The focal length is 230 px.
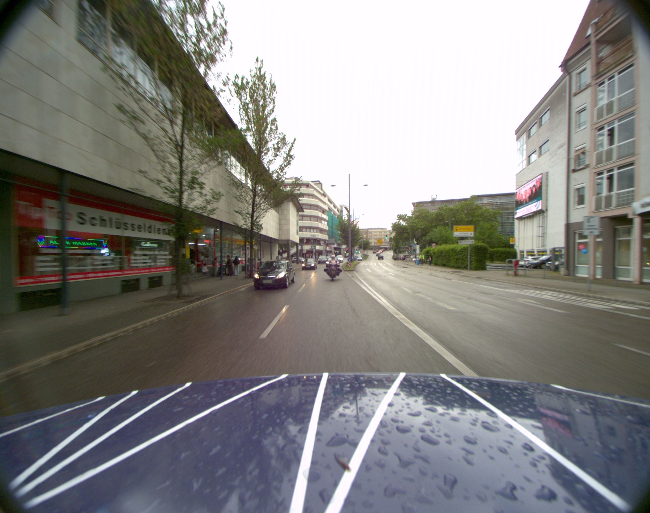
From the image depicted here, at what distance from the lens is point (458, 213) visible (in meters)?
66.3

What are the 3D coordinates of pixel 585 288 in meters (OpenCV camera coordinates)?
(14.04, 1.61, 12.34)

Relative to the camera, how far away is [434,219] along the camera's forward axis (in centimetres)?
6789

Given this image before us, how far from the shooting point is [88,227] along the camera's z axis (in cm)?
794

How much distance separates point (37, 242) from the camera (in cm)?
667

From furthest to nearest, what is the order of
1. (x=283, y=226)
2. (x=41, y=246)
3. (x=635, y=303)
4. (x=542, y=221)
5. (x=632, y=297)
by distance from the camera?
1. (x=542, y=221)
2. (x=283, y=226)
3. (x=632, y=297)
4. (x=635, y=303)
5. (x=41, y=246)

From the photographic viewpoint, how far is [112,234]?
8835 millimetres

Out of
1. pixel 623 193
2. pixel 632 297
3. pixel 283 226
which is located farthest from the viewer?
pixel 283 226

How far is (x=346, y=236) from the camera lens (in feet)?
98.7

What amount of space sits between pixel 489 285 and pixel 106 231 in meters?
20.3

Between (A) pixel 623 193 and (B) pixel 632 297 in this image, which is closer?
(B) pixel 632 297

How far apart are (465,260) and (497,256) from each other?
88.7ft

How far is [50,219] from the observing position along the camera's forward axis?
685 centimetres

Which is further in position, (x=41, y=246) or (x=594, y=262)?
(x=594, y=262)

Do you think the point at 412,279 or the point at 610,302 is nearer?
the point at 610,302

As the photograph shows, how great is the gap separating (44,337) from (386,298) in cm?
949

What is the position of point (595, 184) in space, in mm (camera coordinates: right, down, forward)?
(16956, -4693, 14398)

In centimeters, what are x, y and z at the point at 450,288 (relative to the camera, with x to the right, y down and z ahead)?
(687, 166, 1265)

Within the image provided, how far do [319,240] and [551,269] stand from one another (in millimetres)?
60672

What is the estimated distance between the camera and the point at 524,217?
39377mm

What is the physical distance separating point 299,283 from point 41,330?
34.7 ft

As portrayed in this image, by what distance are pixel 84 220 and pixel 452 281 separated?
65.5 ft

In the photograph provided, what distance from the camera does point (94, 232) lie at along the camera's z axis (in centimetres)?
816
